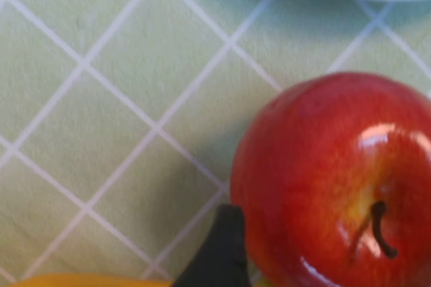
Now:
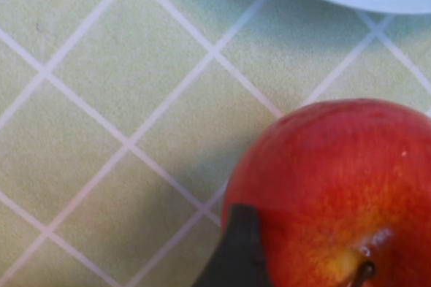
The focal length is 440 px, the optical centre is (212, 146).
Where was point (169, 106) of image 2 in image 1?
[191, 93]
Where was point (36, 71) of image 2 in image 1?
[77, 63]
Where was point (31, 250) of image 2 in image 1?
[71, 225]
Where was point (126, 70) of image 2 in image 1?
[153, 61]
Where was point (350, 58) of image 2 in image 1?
[354, 45]
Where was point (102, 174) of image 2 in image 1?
[134, 155]
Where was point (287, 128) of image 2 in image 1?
[295, 96]
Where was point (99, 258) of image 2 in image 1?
[131, 232]
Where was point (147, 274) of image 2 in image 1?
[175, 247]
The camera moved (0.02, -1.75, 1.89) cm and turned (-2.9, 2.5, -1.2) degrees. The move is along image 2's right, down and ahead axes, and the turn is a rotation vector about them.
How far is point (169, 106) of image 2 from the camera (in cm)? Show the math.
In image 1: (191, 93)
Lens distortion: small
With the camera's turn undone = (191, 93) rotated by (2.9, -2.5, 1.2) degrees = (173, 69)
Parallax in y = 69 - 106 = -37 px
Pixels from centre = 69 - 146 = -77 px
Depth = (focal length * move down - pixels from centre * move ahead) / parallax = (440 * (-1.75) - (-77) * 1.89) / (-37) = (-770 - (-145.53)) / (-37) = -624.47 / (-37) = 16.9 cm
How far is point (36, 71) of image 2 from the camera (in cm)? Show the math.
In image 1: (77, 63)
Lens distortion: small
With the camera's turn undone = (77, 63) rotated by (2.9, -2.5, 1.2) degrees = (56, 35)
Parallax in y = 35 - 71 = -36 px
Pixels from centre = 35 - 146 = -111 px
Depth = (focal length * move down - pixels from centre * move ahead) / parallax = (440 * (-1.75) - (-111) * 1.89) / (-36) = (-770 - (-209.79)) / (-36) = -560.21 / (-36) = 15.6 cm
